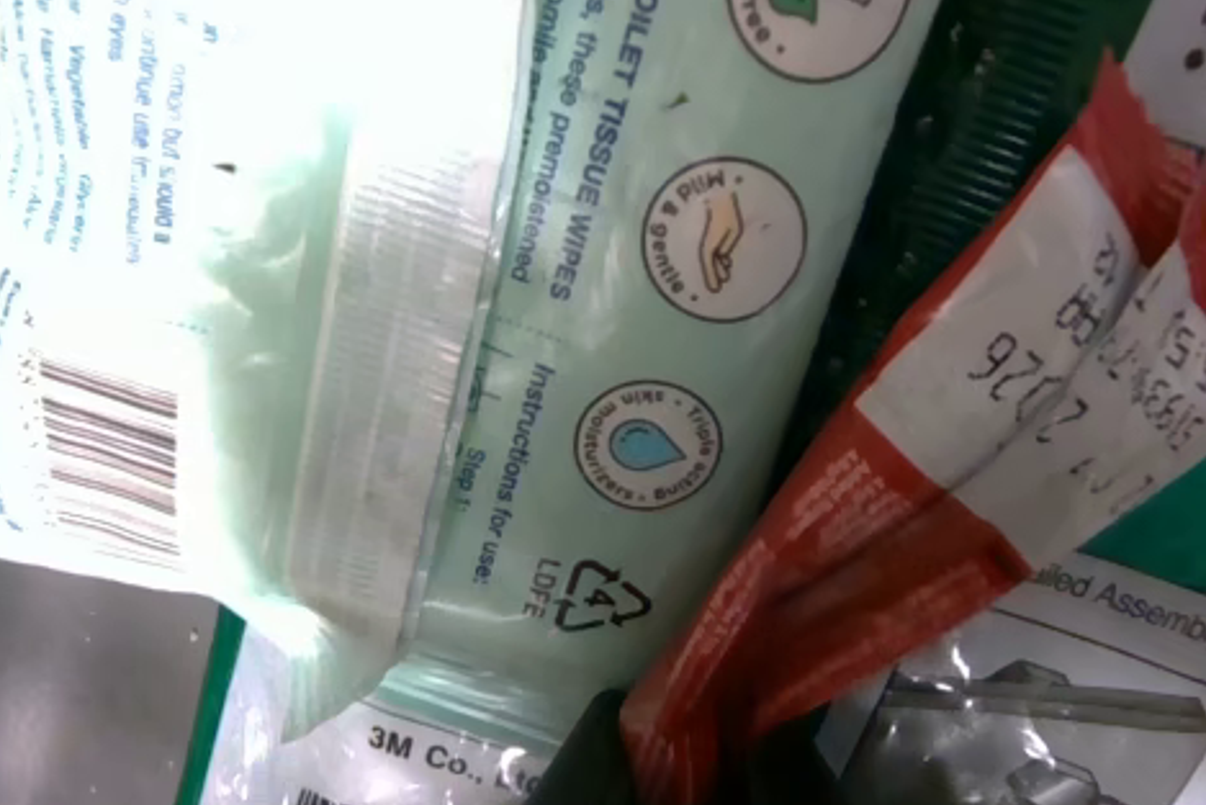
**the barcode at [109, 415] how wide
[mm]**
12 millimeters

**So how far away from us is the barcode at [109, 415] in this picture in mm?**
77 millimeters

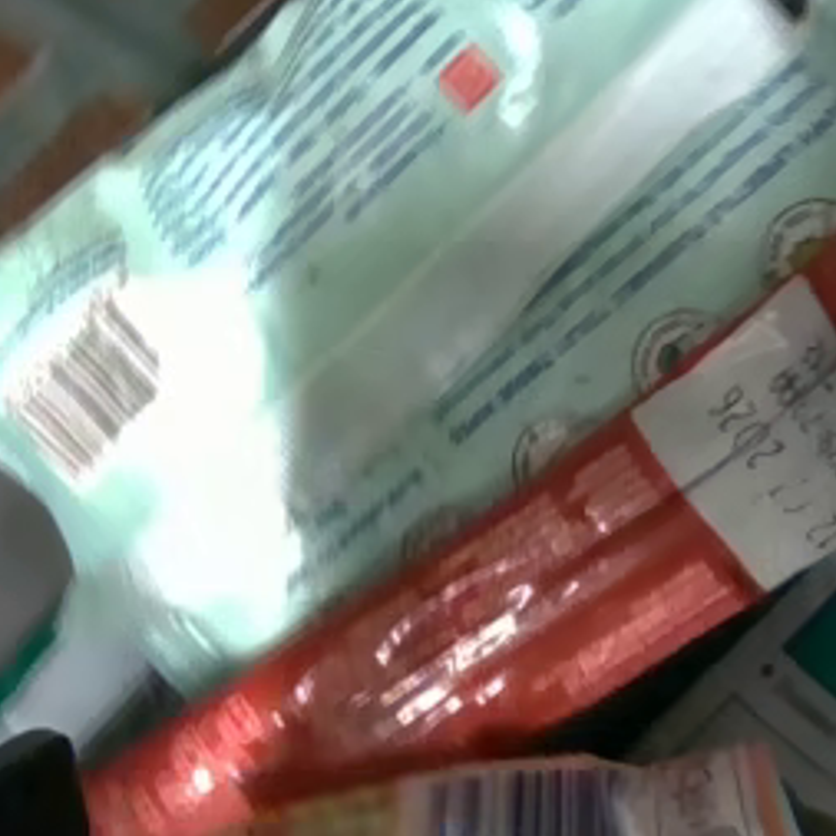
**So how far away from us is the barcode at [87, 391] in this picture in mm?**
131 millimeters

